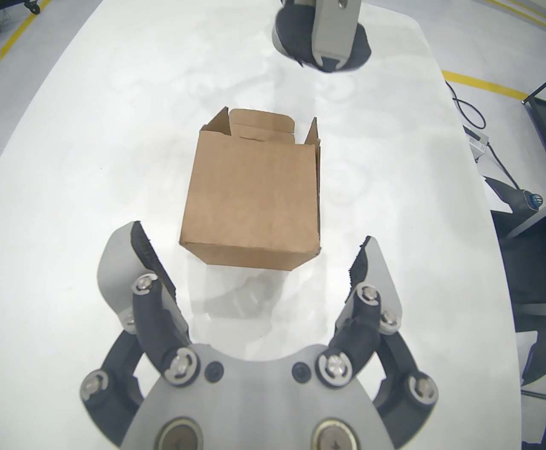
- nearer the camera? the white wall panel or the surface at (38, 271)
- Not visible.
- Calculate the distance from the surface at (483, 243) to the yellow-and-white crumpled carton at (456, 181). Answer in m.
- No yellow-and-white crumpled carton in view.
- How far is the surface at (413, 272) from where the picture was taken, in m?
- Approximately 0.204m.
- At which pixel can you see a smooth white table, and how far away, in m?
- (106, 128), 0.225m
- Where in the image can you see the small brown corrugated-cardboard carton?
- (255, 201)
